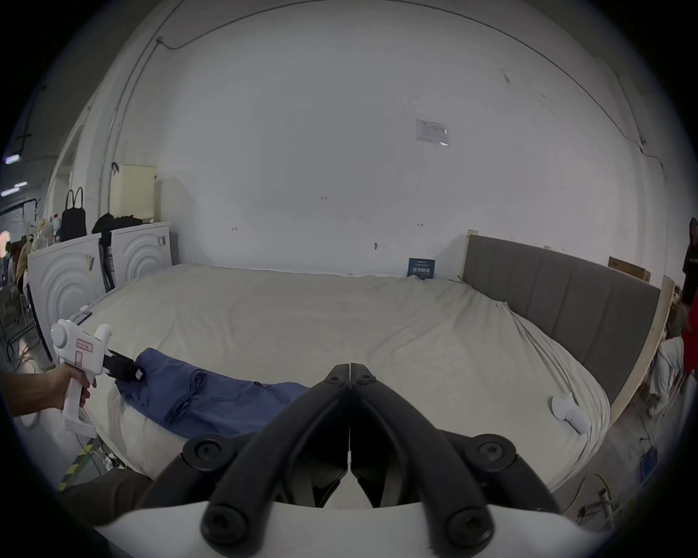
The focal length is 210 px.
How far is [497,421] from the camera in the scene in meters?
0.265

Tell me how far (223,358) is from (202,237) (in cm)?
134.1

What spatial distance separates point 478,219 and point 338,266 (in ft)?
3.351

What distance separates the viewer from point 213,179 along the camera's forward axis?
3.937ft

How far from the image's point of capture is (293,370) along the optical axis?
42.3cm

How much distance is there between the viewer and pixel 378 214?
1235 millimetres

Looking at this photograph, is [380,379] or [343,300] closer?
[380,379]

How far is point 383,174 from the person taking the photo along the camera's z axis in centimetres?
116.4

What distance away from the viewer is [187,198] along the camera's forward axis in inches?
49.00

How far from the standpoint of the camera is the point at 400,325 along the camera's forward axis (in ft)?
2.083

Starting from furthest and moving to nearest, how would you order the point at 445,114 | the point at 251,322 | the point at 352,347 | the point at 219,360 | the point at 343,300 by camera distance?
the point at 445,114
the point at 343,300
the point at 251,322
the point at 352,347
the point at 219,360

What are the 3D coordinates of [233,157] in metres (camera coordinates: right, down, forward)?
(-0.828, -0.870, 1.155)

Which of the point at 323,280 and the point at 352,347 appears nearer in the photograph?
the point at 352,347

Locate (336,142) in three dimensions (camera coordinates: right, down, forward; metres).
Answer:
(-0.081, -0.863, 1.118)

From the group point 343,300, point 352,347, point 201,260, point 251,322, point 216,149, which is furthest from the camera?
point 201,260

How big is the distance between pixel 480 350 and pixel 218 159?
185.2cm

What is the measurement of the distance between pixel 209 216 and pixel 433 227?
160.0 centimetres

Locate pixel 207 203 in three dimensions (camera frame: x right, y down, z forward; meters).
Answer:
(-1.075, -0.570, 1.254)

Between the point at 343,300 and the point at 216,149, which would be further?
the point at 216,149

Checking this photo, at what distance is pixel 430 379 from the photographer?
16.14 inches

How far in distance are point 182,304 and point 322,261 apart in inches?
34.28

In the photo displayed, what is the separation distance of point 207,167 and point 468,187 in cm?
189.1

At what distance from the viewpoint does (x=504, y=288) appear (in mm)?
747
